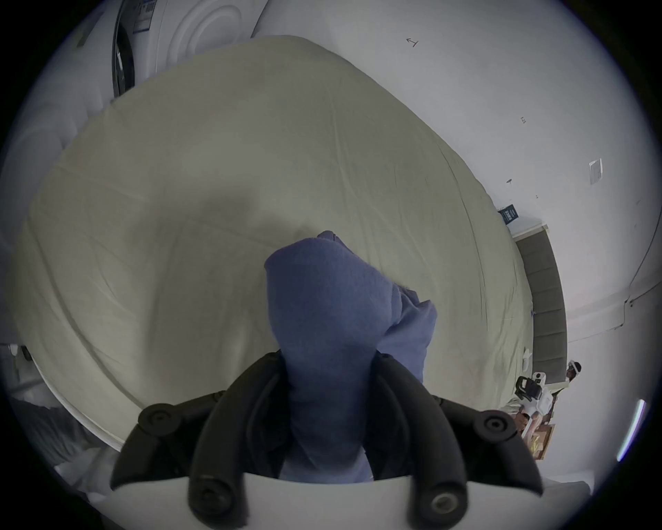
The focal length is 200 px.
Operator: distance camera the spot at (424,205)
Tell me briefly.
Robot: Roughly 33.7 centimeters.
Operator: If I'm looking through this camera, how far away is the spot at (484,284)? Tell me briefly.
Robot: I'd say 41.8 centimeters.
Operator: Which is closest to the camera between the spot at (332,201) and the spot at (223,380)? Tell me briefly.
Robot: The nearer one is the spot at (223,380).
Operator: i need the depth for the spot at (185,342)
Tell me briefly.
Robot: 11.8 centimeters from the camera.
Operator: Need depth of the spot at (468,378) from the camera. Tell me briefly.
Robot: Close to 28.7 centimeters.
Operator: Give an estimate of the distance between the spot at (247,204) and the spot at (332,201). Tell me briefly.
Robot: Looks like 10.0 centimeters.
